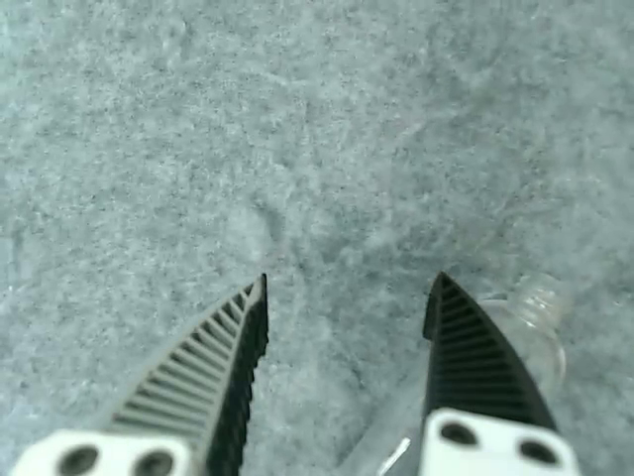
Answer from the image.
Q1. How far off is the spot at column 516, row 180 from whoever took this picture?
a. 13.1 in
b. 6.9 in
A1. b

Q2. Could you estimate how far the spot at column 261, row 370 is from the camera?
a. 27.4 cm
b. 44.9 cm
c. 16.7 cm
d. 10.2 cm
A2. c

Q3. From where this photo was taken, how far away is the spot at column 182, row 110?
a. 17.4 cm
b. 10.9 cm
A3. a

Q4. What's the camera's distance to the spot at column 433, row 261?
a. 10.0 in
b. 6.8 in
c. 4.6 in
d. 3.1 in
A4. b

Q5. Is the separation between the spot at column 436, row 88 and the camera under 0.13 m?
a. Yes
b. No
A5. b

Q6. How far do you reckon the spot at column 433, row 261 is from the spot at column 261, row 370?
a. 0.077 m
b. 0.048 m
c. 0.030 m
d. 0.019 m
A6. a

